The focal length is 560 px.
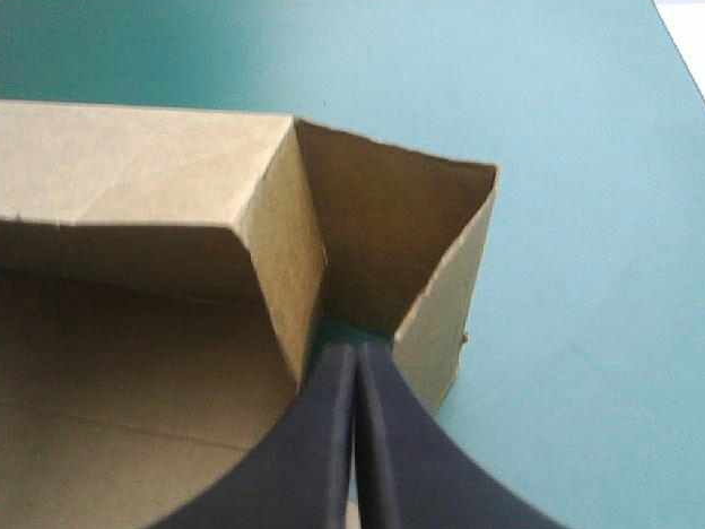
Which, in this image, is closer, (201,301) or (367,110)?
(201,301)

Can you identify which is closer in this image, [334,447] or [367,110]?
[334,447]

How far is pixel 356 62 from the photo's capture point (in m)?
0.564

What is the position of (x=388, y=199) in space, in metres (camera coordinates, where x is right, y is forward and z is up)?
(0.019, 0.292, 0.034)

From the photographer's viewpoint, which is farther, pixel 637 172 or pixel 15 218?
pixel 637 172

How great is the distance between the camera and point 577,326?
401mm

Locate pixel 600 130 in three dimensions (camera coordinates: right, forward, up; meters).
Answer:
(0.221, 0.497, 0.120)

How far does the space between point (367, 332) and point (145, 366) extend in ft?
0.525

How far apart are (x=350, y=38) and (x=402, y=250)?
13.90 inches

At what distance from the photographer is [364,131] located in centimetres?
51.1

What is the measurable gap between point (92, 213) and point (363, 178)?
12.9 cm

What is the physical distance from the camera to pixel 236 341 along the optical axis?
0.408m

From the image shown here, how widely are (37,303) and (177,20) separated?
0.357 metres

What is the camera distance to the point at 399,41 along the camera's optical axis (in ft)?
1.898

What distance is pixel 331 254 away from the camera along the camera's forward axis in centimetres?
35.4

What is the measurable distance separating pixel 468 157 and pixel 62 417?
372 millimetres

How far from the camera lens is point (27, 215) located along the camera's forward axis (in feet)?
0.779

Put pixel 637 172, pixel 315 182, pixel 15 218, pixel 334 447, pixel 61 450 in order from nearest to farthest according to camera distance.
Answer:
pixel 334 447 → pixel 15 218 → pixel 315 182 → pixel 61 450 → pixel 637 172

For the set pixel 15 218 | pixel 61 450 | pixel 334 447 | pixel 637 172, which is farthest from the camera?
pixel 637 172

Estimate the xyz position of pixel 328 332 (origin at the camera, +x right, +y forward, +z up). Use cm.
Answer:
(-1.8, 40.8, -5.0)

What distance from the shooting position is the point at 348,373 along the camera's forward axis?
103 mm

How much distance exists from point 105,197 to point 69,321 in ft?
0.734

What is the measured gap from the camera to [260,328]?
413 millimetres
